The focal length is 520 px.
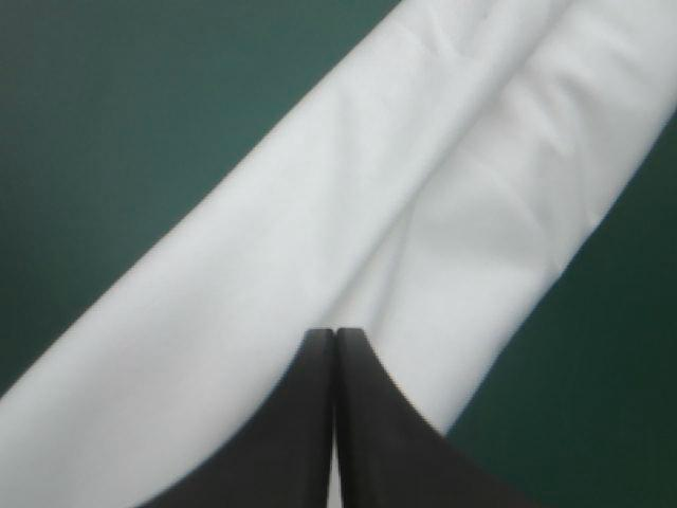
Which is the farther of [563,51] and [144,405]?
[563,51]

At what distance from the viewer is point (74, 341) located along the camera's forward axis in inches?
7.02

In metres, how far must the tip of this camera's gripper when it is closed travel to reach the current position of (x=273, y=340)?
0.074

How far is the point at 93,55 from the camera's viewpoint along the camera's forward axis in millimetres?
206

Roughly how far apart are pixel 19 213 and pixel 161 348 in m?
0.070

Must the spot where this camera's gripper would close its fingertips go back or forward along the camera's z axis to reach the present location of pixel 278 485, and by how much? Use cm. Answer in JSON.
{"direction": "back", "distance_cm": 5.8}

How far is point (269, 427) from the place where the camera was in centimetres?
7.7

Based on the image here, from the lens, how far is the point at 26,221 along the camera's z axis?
18.7cm

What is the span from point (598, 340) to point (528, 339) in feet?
0.107

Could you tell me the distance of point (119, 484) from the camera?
0.172m

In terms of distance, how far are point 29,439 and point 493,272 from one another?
0.179 meters

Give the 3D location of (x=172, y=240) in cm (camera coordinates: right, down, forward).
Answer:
(-5.9, 0.5, 19.2)

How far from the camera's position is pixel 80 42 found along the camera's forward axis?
0.206 metres

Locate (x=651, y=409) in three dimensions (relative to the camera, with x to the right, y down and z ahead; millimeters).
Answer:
(134, 77, 224)

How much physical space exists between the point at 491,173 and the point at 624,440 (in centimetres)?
12.3

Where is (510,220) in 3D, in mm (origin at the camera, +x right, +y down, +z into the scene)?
(76, -3, 226)

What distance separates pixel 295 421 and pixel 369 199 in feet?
0.450

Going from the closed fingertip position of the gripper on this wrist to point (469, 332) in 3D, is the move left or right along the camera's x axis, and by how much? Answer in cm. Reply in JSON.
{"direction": "right", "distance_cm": 5.3}

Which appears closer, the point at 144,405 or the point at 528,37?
the point at 144,405

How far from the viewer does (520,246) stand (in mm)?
225

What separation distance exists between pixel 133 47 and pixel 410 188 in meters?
0.124

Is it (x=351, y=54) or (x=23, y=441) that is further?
(x=351, y=54)

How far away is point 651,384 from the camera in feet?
0.741

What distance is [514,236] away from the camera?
0.225 metres

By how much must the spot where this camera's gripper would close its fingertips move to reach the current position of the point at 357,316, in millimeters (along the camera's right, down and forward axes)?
(7, 3, 80)
